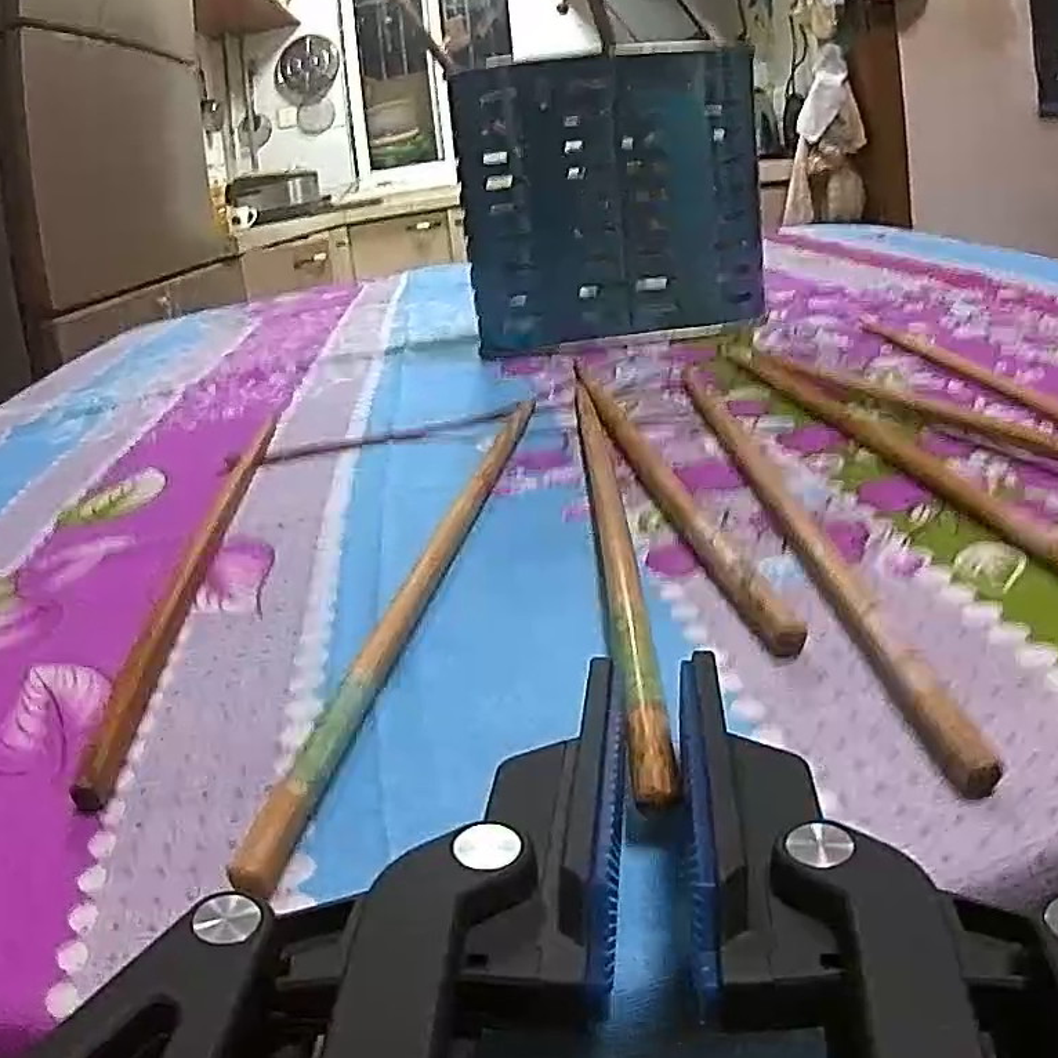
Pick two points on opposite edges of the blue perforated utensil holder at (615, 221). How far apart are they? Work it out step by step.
Physical span ≈ 14.2 cm
Opposite edges: (461, 211), (757, 183)
Apparent span = √((757 - 461)² + (211 - 183)²) = 297 px
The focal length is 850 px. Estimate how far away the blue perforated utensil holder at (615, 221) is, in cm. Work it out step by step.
Depth = focal length × physical span / apparent span = 850 × 14.2 / 297 = 40.6 cm
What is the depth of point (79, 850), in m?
0.108
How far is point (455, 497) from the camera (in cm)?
23.2
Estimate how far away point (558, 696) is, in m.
0.149
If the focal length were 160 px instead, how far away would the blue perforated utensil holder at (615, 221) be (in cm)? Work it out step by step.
Depth = focal length × physical span / apparent span = 160 × 14.2 / 297 = 7.6 cm
